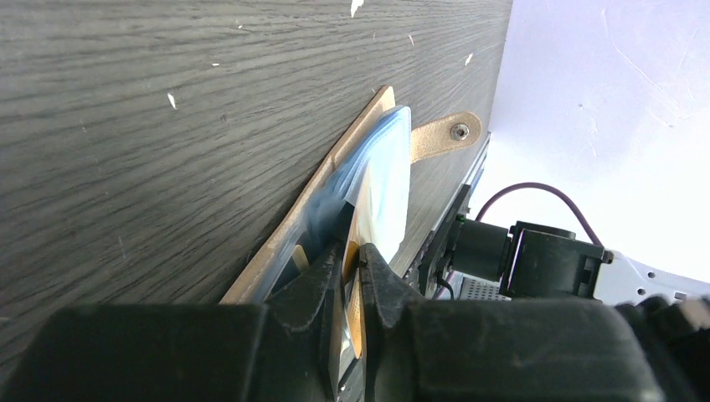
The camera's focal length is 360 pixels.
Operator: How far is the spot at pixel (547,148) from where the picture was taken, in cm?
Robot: 61.5 centimetres.
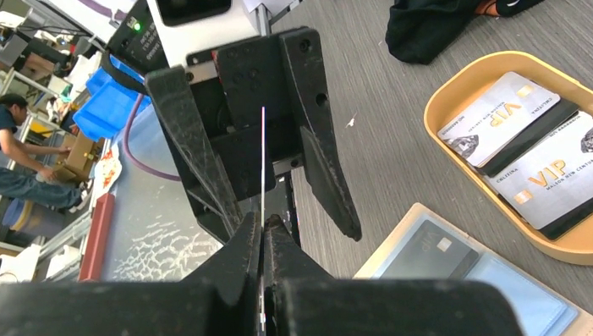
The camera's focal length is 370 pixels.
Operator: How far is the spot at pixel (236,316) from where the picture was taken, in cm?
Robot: 4.6 centimetres.
